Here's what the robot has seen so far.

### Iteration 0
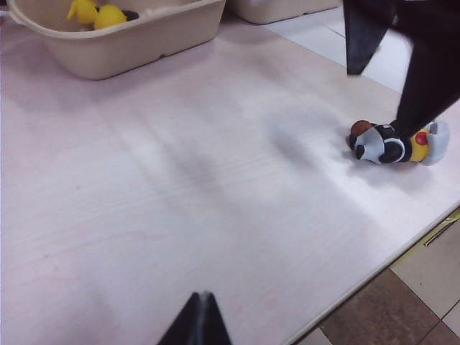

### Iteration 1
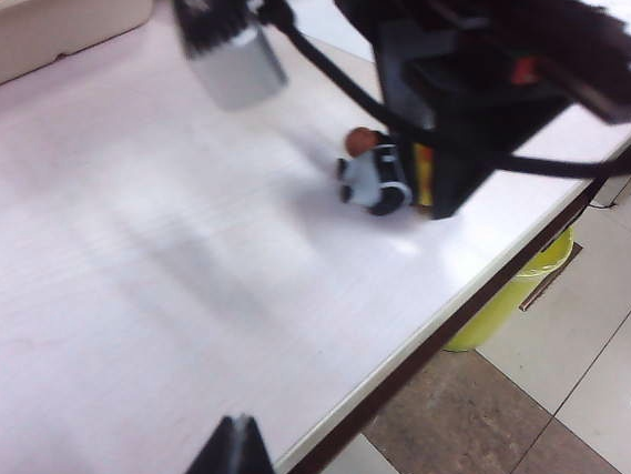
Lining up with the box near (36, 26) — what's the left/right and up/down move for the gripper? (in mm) 121 left and 47 up
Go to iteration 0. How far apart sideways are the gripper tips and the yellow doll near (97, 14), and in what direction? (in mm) 114 left
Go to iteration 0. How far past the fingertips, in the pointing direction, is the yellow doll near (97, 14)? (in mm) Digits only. 251
